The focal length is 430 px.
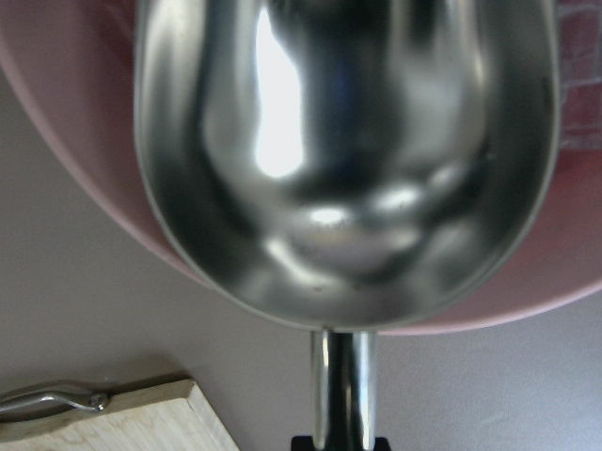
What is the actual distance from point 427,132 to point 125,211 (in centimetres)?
8.3

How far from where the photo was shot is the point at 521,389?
268 millimetres

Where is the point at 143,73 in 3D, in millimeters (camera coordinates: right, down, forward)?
(-35, -33, 96)

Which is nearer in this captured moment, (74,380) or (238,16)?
(238,16)

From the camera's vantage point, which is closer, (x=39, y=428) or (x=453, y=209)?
(x=453, y=209)

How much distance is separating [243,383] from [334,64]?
0.23 m

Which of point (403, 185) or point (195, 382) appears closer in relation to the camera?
point (403, 185)

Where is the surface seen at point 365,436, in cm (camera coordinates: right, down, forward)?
(1.7, 5.7, 11.7)

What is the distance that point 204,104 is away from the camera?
0.340 feet

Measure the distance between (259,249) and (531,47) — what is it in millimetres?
77

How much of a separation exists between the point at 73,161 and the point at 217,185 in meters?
0.04

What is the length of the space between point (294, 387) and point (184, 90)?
8.77 inches

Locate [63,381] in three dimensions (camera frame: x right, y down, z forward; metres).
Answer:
(-0.156, 0.103, 0.284)

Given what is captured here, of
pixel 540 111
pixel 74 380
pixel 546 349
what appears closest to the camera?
pixel 540 111

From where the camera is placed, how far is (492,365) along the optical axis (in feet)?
0.86

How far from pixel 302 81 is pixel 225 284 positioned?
5.3cm

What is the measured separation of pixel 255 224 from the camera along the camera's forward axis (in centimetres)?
10.7

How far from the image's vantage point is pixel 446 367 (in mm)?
264

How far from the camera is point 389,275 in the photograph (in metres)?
0.10

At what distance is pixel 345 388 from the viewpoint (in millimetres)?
112

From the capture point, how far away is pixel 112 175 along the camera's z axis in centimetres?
12.4

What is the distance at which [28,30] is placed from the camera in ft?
0.37

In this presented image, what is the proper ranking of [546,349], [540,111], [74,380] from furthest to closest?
[74,380]
[546,349]
[540,111]
